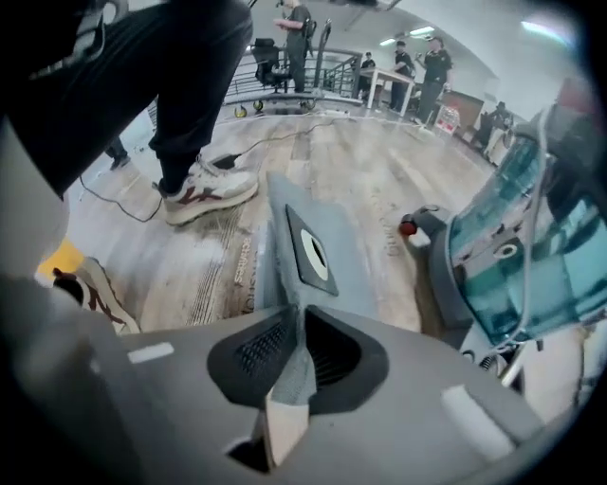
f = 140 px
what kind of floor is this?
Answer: It's a wood-look plank floor in an indoor room.
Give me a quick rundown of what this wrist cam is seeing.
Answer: It's a fisheye view of an indoor room, with a grey gripper in front holding a flat grey item that has a dark panel with a pale oval ring. A translucent teal container is on the right, and someone's legs and sneakers are close on the left. Several people in dark clothes are in the background near a railing and a white table.
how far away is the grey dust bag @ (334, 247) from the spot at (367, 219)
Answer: 14.6 cm.
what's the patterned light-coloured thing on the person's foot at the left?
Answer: A sneaker with dark reddish stripes.
